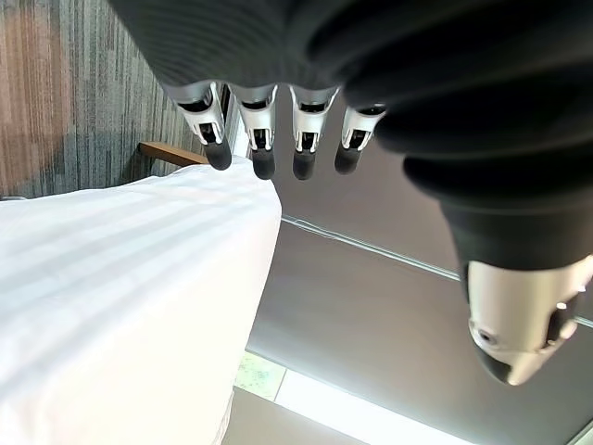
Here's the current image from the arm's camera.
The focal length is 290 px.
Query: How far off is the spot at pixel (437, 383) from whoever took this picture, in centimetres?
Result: about 148.8 centimetres
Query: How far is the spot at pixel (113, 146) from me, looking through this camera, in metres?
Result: about 0.845 metres
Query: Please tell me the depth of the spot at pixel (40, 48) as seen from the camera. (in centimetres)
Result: about 57.4 centimetres
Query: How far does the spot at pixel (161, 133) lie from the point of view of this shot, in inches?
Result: about 40.3 inches
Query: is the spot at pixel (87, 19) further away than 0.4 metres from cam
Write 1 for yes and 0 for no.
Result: 1
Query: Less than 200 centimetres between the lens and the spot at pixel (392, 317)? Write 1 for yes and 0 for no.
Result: 1
